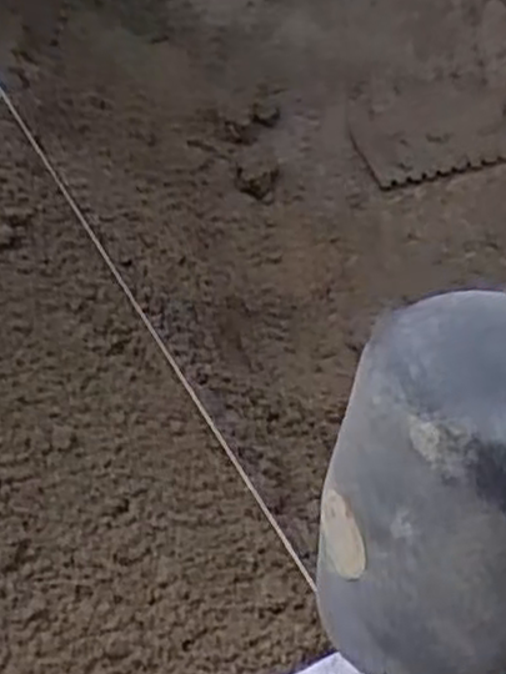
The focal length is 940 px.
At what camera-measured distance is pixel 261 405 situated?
64.9 centimetres

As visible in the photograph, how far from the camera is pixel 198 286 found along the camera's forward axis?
702 millimetres

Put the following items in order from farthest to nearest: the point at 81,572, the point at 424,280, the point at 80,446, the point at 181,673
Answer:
1. the point at 424,280
2. the point at 80,446
3. the point at 81,572
4. the point at 181,673

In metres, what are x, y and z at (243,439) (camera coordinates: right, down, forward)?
(-0.006, 0.067, 0.600)

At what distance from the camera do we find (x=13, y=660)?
48.7 centimetres

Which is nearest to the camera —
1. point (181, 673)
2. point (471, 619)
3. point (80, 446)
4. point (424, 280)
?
point (471, 619)

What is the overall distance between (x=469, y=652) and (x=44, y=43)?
2.851 feet

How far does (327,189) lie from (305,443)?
33.4 cm

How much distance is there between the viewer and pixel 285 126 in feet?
3.120

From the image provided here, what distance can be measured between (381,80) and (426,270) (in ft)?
0.855

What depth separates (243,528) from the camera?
1.734 ft

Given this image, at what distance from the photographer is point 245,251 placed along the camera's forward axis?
82.3 centimetres

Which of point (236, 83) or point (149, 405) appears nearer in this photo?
point (149, 405)

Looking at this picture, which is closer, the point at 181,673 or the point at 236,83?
the point at 181,673

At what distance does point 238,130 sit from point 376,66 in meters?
0.179

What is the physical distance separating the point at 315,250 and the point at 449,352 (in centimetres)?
55.6

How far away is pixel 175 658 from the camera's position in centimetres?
47.8

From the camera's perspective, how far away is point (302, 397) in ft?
2.290

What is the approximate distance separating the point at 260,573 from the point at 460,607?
23.2 cm

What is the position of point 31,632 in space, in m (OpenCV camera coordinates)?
(-0.119, 0.159, 0.498)

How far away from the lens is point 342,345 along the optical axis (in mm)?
754

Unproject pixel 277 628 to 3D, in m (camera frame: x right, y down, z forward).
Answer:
(0.013, 0.154, 0.483)

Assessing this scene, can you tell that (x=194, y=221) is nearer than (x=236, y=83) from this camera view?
Yes
